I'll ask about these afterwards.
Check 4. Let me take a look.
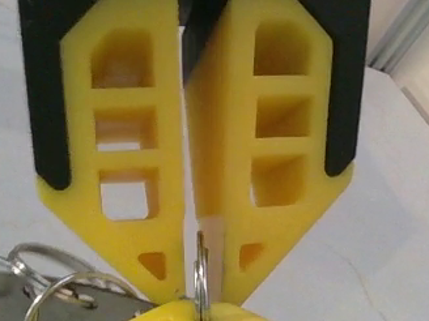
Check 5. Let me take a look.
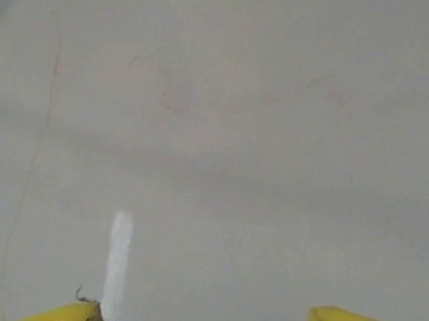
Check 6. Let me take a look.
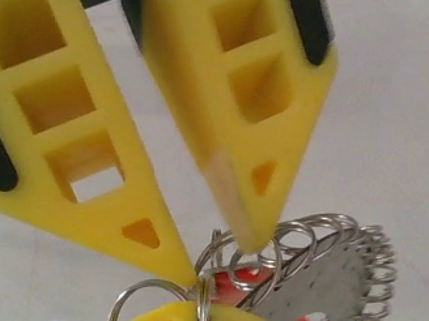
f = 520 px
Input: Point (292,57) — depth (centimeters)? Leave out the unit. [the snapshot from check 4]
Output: 9.5
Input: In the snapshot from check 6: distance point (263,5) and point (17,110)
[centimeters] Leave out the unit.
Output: 4.4
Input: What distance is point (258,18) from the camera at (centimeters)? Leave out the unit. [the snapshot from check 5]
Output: 20.9
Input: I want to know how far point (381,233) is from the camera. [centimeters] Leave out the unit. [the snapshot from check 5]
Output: 15.7
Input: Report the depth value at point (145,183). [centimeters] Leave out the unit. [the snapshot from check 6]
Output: 8.4
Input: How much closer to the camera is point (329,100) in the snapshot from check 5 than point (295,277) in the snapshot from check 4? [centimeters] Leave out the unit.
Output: 19.4
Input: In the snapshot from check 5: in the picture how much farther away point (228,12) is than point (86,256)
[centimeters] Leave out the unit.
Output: 4.4
